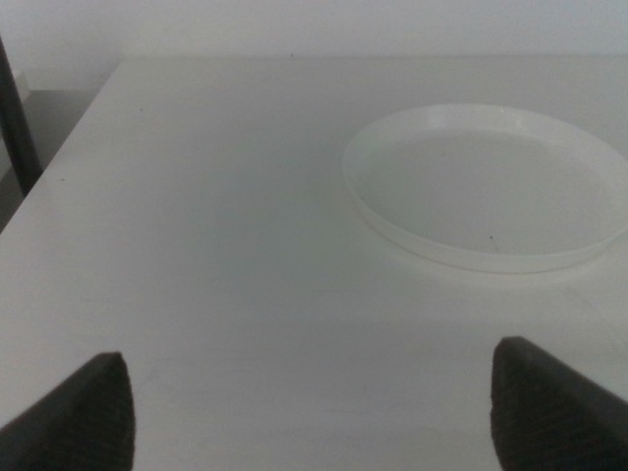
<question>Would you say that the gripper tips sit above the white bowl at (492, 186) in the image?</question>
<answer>no</answer>
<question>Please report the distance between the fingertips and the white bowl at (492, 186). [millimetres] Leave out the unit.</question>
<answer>313</answer>
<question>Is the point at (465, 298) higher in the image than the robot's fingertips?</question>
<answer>yes</answer>
